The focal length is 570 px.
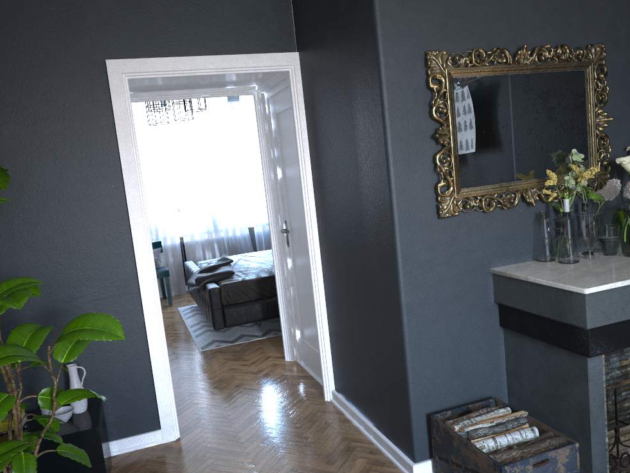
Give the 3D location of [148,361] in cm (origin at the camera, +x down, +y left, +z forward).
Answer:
(75, 100, 344)

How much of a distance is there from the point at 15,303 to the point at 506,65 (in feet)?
7.70

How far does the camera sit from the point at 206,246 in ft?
26.4

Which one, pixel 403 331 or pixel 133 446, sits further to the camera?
pixel 133 446

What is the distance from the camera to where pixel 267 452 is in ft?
10.5

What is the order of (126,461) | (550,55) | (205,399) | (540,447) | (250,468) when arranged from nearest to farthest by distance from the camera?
1. (540,447)
2. (550,55)
3. (250,468)
4. (126,461)
5. (205,399)

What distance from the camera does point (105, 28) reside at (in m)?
3.22

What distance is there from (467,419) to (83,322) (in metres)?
1.73

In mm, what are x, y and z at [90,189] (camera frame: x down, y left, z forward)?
(-267, 1280, 3257)

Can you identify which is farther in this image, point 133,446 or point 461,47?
point 133,446

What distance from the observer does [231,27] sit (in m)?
3.44

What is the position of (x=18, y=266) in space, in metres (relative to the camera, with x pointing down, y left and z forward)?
(0.17, 1.64, 3.17)

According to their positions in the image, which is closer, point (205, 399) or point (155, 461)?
point (155, 461)

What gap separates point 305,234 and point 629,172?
6.78ft

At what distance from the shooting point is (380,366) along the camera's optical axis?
3030 mm

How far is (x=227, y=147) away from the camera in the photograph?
798 cm

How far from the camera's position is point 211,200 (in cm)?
796

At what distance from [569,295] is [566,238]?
0.47 metres

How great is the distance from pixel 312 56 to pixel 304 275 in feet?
5.25

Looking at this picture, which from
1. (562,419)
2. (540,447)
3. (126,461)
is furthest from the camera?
(126,461)

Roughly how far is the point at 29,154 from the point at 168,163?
15.4 ft

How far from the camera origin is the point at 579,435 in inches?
97.4

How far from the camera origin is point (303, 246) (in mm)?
4146
